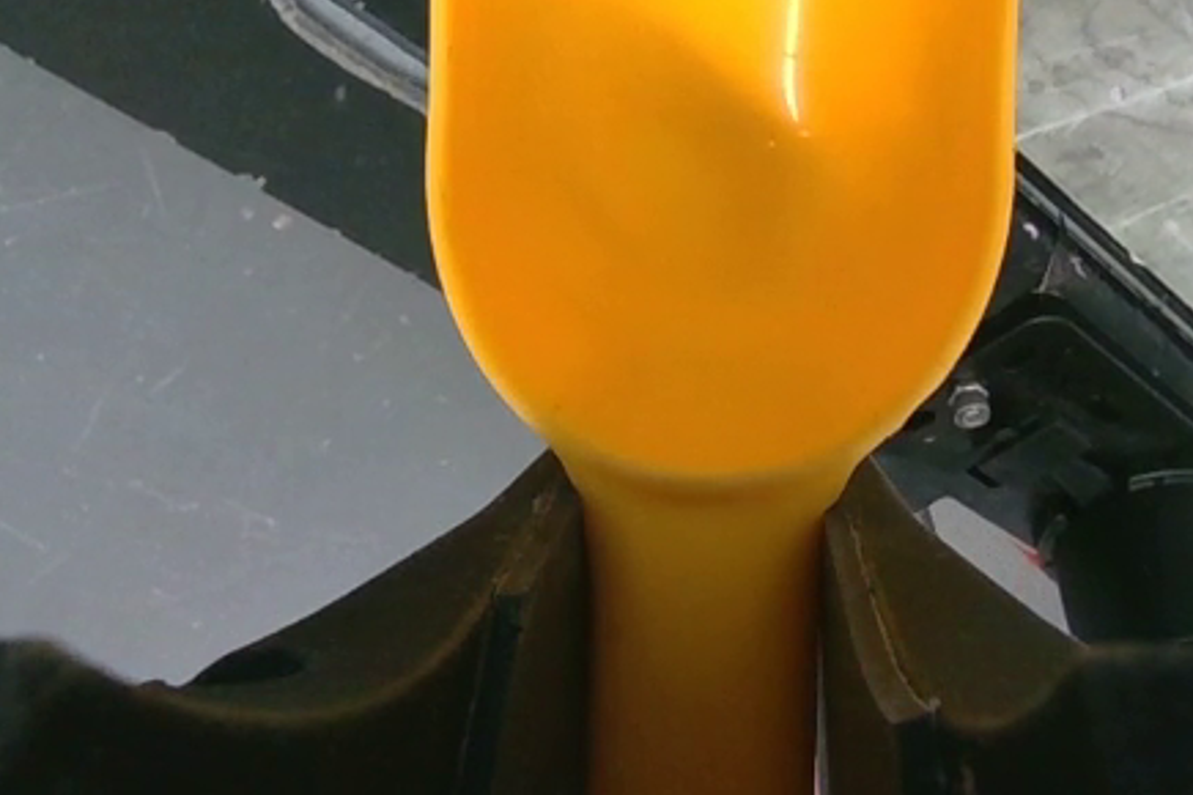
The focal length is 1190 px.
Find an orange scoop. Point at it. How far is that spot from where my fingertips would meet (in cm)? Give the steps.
Where the fingertips would meet: pixel (713, 435), depth ≈ 14.9 cm
Orange scoop: pixel (728, 45), depth ≈ 12.1 cm
Ahead = object depth − fingertip depth = 12.1 − 14.9 = -2.8 cm
Right of the fingertips ≈ 0.3 cm
Down from the fingertips ≈ -4.3 cm
Straight-line distance = √(ahead² + right² + down²) = √((-2.8)² + 0.3² + (-4.3)²) = 5.1 cm
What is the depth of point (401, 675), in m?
0.07
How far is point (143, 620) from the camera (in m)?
0.41
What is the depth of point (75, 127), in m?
0.26
